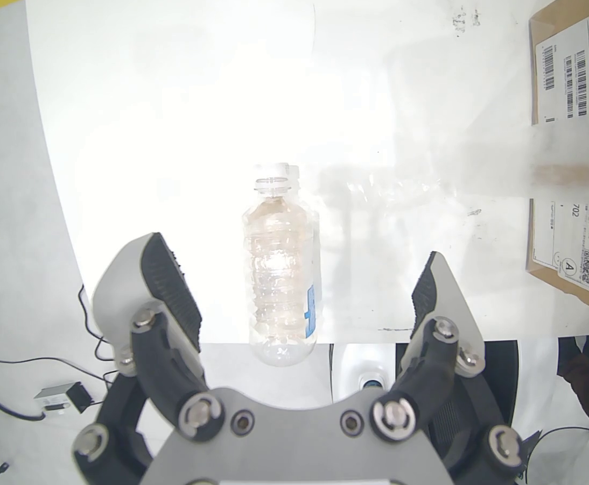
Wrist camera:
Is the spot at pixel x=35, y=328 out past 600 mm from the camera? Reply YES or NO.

YES

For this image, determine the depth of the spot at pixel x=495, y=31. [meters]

The depth is 0.203 m.

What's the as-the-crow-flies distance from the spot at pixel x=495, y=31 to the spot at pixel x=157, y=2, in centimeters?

I get 30.0 cm.

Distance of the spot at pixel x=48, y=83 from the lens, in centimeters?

About 24.2 cm from the camera.

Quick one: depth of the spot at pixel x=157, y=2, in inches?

Its depth is about 8.6 in.

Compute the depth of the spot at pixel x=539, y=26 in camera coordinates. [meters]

About 0.189 m.

